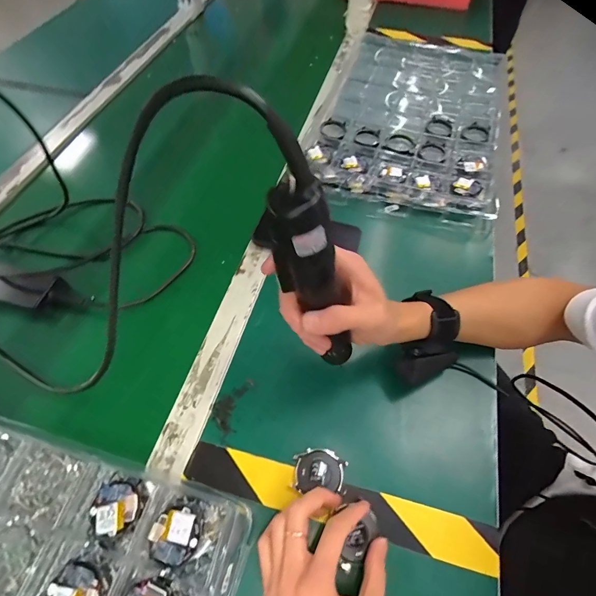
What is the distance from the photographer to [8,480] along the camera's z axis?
32.6cm

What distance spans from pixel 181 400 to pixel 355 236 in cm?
32.9

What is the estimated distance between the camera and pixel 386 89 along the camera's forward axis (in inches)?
27.74

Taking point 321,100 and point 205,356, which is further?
point 321,100

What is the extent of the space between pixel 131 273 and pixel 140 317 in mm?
73

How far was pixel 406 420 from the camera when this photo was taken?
451mm

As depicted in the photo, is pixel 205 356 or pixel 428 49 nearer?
pixel 205 356

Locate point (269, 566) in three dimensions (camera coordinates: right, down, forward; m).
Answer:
(-0.023, 0.222, 0.289)

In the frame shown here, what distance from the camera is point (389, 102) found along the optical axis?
2.150ft

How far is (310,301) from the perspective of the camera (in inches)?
10.86

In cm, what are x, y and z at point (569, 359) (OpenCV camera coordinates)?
(33.2, 7.5, 42.6)

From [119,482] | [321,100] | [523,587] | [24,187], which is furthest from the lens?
[321,100]

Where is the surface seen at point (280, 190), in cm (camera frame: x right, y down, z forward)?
(-1.0, -6.3, 20.6)

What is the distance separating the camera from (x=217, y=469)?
0.357 m

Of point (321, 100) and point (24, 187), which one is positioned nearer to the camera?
point (24, 187)

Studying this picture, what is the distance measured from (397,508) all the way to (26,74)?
135.8 cm

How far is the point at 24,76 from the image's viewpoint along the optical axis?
1001 millimetres

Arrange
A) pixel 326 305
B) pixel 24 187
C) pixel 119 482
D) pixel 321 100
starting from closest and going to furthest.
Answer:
pixel 326 305, pixel 119 482, pixel 24 187, pixel 321 100

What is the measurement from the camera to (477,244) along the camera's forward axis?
0.522 metres

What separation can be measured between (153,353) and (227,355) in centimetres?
24.2

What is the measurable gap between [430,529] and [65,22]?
1.436 m

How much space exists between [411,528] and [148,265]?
51.6cm

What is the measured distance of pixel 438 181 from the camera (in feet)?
1.776
